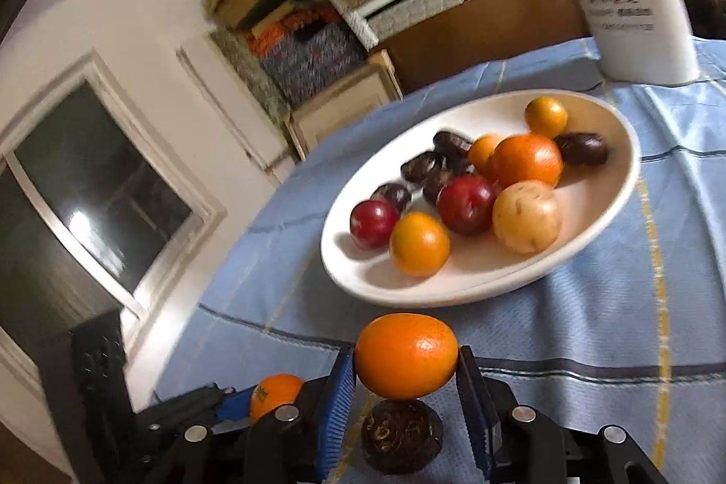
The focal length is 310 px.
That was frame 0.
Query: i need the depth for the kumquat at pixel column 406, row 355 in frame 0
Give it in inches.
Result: 4.2 in
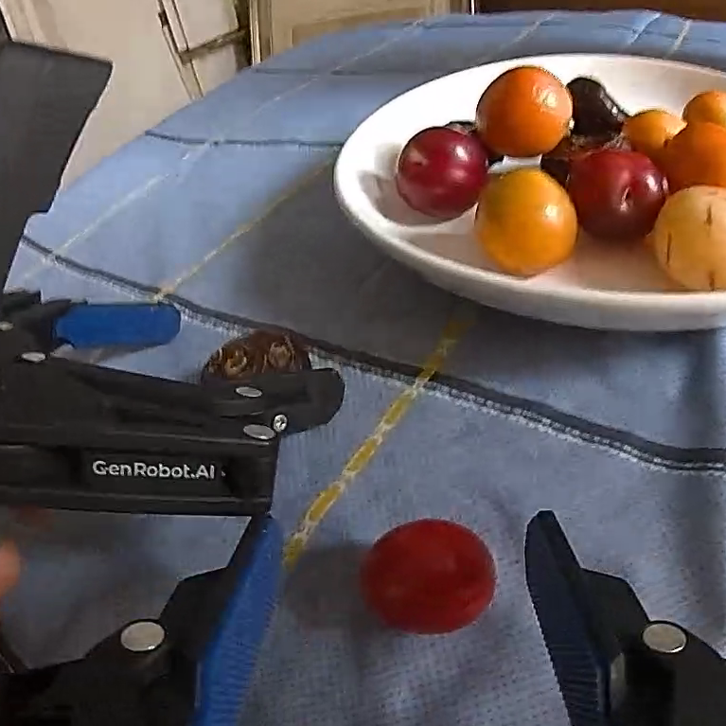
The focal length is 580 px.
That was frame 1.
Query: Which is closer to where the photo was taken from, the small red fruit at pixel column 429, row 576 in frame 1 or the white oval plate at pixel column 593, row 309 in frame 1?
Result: The small red fruit
